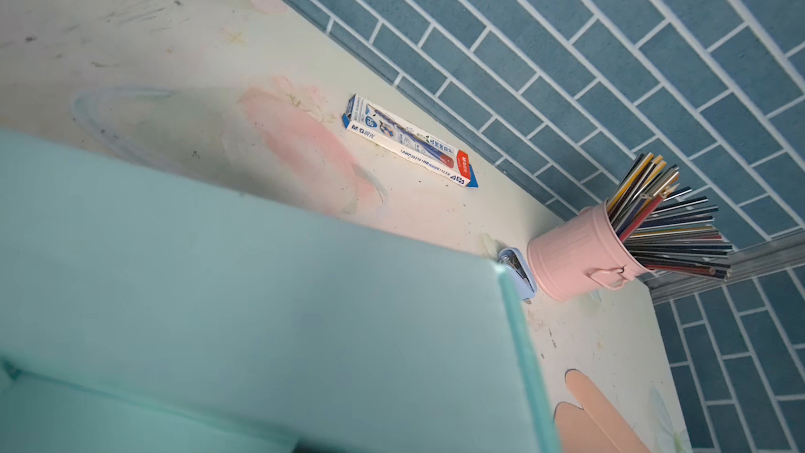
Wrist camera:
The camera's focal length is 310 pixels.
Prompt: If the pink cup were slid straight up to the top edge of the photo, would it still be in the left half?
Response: no

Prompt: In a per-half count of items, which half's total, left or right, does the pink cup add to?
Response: right

